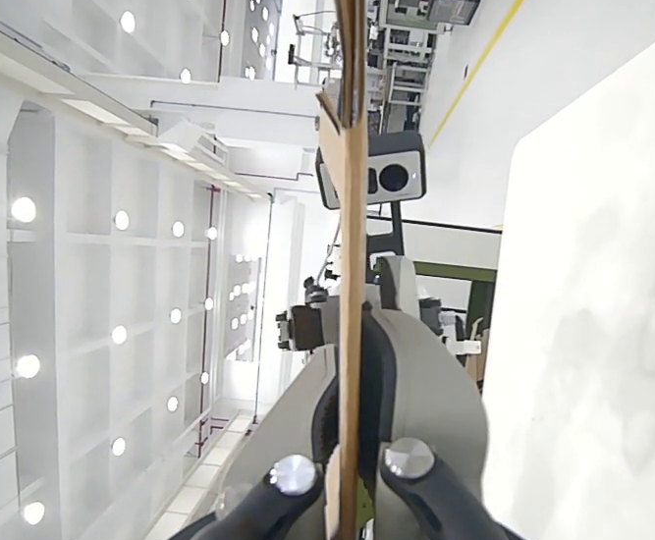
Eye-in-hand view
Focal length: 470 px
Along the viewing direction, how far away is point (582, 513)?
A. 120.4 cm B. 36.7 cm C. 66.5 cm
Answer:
B
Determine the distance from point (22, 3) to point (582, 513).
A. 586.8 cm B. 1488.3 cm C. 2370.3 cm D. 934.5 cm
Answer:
A
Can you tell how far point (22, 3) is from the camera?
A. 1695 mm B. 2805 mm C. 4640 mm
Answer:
C
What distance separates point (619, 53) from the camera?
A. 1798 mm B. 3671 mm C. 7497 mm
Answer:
A
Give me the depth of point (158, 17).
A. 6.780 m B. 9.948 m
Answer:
A
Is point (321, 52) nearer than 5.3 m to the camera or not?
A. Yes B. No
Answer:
B
